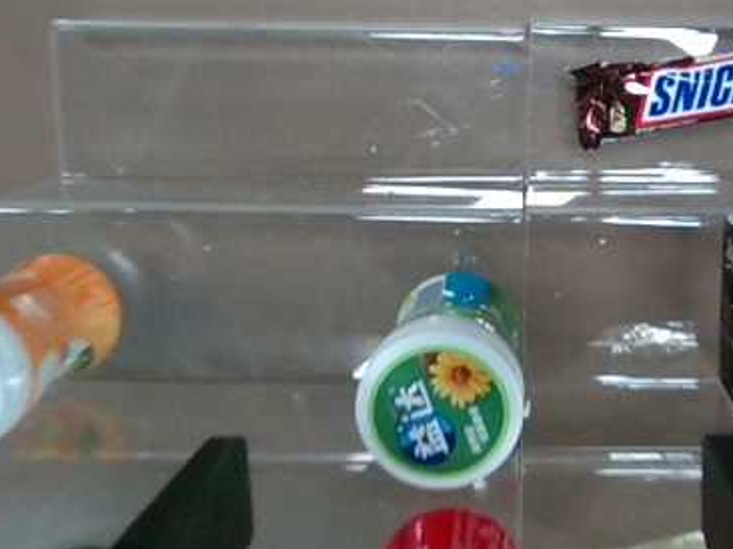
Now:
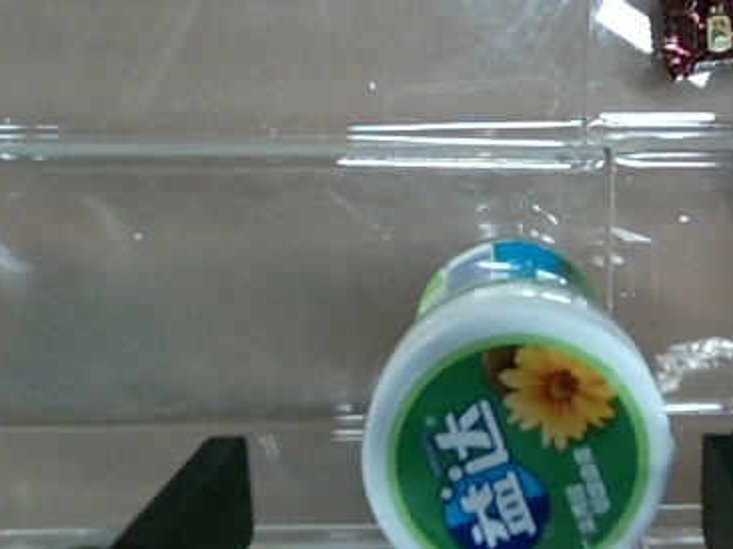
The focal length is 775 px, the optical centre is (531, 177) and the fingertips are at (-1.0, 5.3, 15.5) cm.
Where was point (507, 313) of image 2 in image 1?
[433, 334]
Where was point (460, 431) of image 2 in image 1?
[407, 396]
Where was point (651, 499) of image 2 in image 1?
[511, 436]
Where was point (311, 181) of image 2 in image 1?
[329, 226]
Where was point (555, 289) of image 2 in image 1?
[465, 318]
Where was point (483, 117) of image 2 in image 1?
[455, 171]
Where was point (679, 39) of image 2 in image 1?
[592, 120]
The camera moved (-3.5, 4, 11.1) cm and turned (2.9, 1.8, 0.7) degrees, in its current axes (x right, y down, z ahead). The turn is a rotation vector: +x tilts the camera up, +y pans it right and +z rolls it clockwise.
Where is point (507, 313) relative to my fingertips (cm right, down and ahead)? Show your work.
Match in image 1: (433, 334)
Lens distortion: small
With the camera's turn undone = (433, 334) rotated by (-2.9, -1.8, -0.7) degrees = (409, 377)
Shift in x = 409 − 507 = -98 px
Pixels from centre = 409 − 531 = -122 px
Depth = (focal length × move right − pixels from centre × move ahead) / shift = (775 × (-3.5) − (-122) × 11.1) / (-98) = (-2712.5 − (-1354.2)) / (-98) = -1358.3 / (-98) = 13.9 cm
Right of the camera = (x − centre x) × depth / focal length = (507 − 531) × 13.9 / 775 = -0.4 cm
Down from the camera = (y − centre y) × depth / focal length = (313 − 177) × 13.9 / 775 = 2.4 cm
From the fingertips = (right, down, depth) − fingertips = (-0.4, 2.4, 13.9) − (-1.0, 5.3, 15.5) = (0.6, -2.9, -1.6) cm
Between the fingers? no
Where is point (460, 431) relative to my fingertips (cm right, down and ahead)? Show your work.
Match in image 1: (407, 396)
Lens distortion: small
With the camera's turn undone = (407, 396) rotated by (-2.9, -1.8, -0.7) degrees = (383, 442)
Shift in x = 383 − 460 = -77 px
Pixels from centre = 383 − 531 = -148 px
Depth = (focal length × move right − pixels from centre × move ahead) / shift = (775 × (-3.5) − (-148) × 11.1) / (-77) = (-2712.5 − (-1642.8)) / (-77) = -1069.7 / (-77) = 13.9 cm
Right of the camera = (x − centre x) × depth / focal length = (460 − 531) × 13.9 / 775 = -1.3 cm
Down from the camera = (y − centre y) × depth / focal length = (431 − 177) × 13.9 / 775 = 4.6 cm
From the fingertips = (right, down, depth) − fingertips = (-1.3, 4.6, 13.9) − (-1.0, 5.3, 15.5) = (-0.3, -0.7, -1.6) cm
Between the fingers? yes
